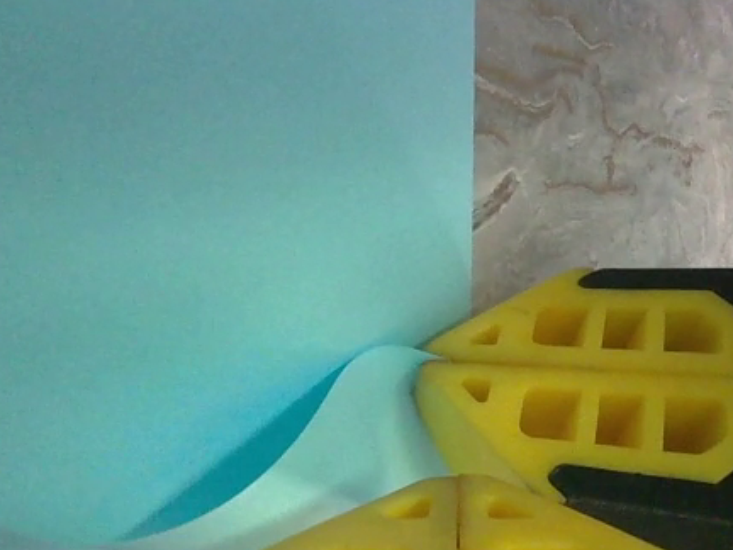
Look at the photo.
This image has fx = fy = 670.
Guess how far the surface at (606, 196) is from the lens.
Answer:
17.5 centimetres
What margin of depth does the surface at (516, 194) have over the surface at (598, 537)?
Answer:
7.8 centimetres
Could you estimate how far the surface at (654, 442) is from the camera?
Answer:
10.2 centimetres
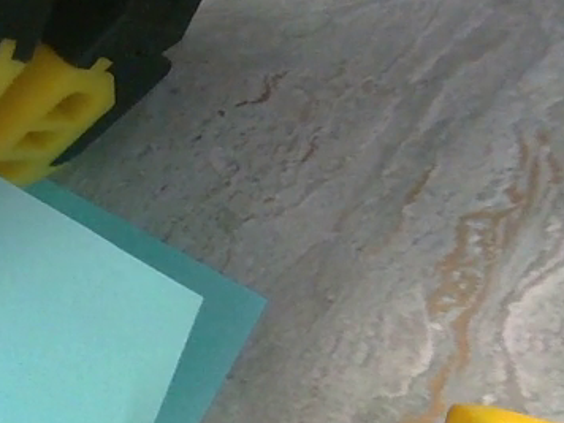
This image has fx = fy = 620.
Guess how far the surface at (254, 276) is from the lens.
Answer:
15.1 centimetres
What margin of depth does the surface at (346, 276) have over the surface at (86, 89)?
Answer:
3.3 centimetres
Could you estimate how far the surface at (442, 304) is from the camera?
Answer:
14.6 centimetres
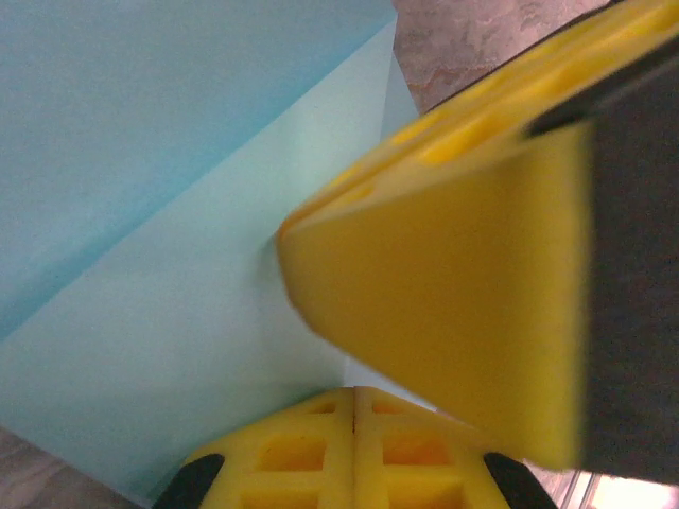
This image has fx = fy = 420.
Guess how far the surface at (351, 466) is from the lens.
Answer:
6.1 centimetres
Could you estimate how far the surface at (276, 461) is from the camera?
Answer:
7.0 centimetres
